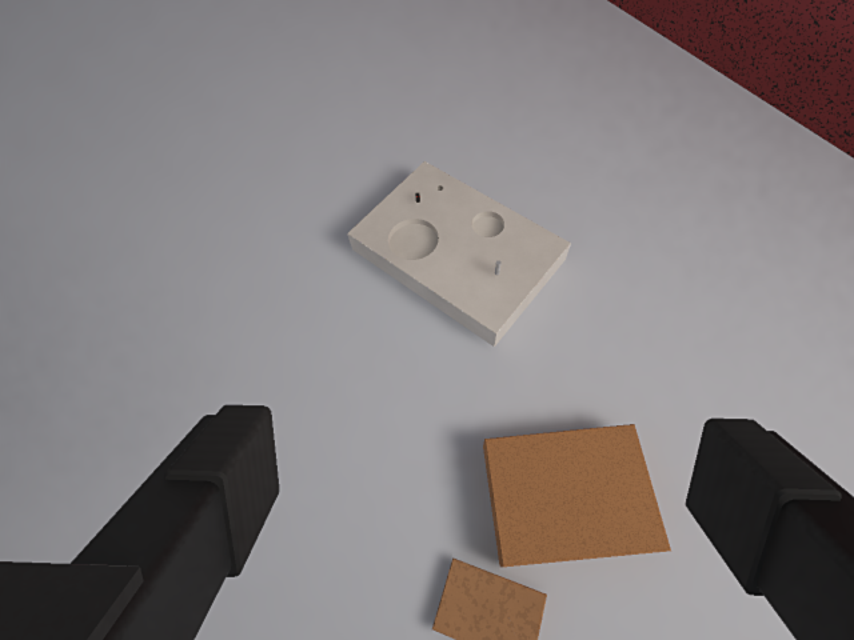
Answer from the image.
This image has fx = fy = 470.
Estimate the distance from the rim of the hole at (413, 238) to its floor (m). 0.008 meters.
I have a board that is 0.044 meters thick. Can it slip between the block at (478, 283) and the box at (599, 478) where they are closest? Yep.
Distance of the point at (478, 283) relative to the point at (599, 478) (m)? 0.180 meters.
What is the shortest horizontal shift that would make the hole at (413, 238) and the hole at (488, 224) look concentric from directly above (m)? 0.071 meters.
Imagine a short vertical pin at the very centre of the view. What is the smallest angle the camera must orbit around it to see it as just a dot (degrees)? 27 degrees.
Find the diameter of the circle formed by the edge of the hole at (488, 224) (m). 0.030 meters.
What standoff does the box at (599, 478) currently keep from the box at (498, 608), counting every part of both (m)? 0.005 meters.
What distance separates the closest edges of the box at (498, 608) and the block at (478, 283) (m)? 0.168 meters.
